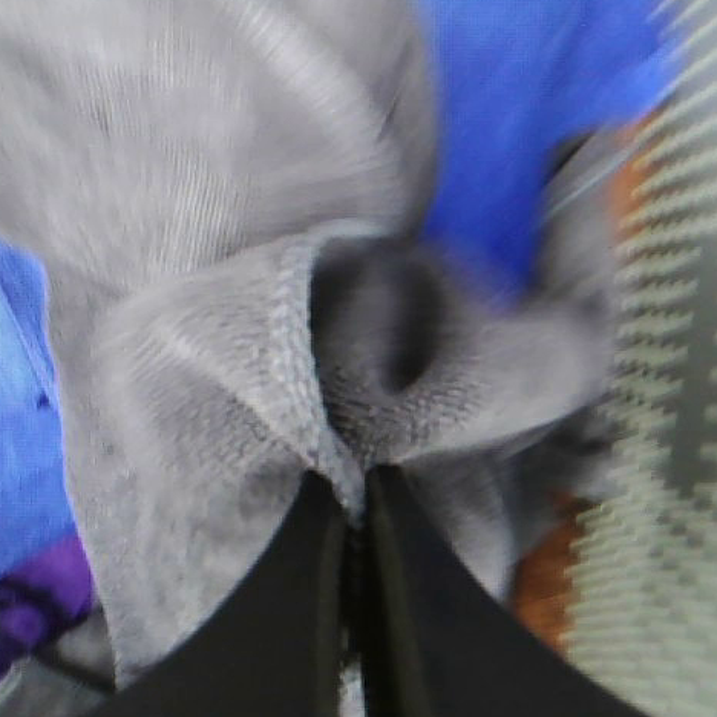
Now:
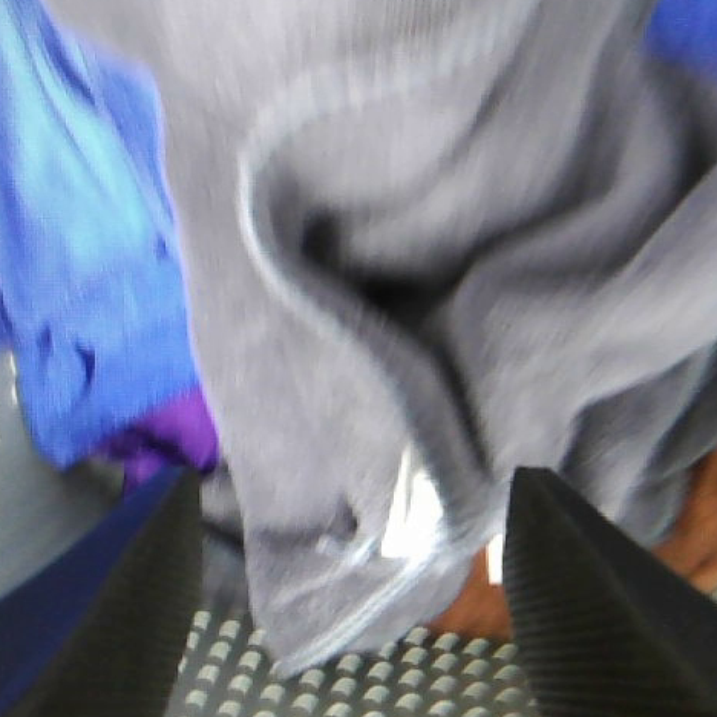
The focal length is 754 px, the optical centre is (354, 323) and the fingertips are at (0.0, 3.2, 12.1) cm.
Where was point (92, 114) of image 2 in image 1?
out of view
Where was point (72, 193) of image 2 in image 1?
out of view
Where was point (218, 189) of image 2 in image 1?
[92, 346]
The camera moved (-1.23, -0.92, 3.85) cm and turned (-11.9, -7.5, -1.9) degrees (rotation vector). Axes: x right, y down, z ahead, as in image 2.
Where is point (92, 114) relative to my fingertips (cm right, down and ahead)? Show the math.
Match in image 1: out of view, so can't triangulate
Depth ~ 19.8 cm
Right of the camera = (x - centre x) * depth / focal length = (92 - 354) * 19.8 / 754 = -6.9 cm
Down from the camera = (y - centre y) * depth / focal length = (114 - 323) * 19.8 / 754 = -5.5 cm
From the fingertips = (right, down, depth) - fingertips = (-6.9, -5.5, 19.8) - (0.0, 3.2, 12.1) = (-6.9, -8.7, 7.7) cm
Between the fingers? no
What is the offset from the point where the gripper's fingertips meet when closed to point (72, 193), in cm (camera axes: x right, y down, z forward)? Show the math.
Match in image 1: out of view, so can't triangulate
Depth ~ 21.9 cm
Right of the camera = (x - centre x) * depth / focal length = (72 - 354) * 21.9 / 754 = -8.2 cm
Down from the camera = (y - centre y) * depth / focal length = (193 - 323) * 21.9 / 754 = -3.8 cm
From the fingertips = (right, down, depth) - fingertips = (-8.2, -3.8, 21.9) - (0.0, 3.2, 12.1) = (-8.2, -7.0, 9.8) cm
Between the fingers? no
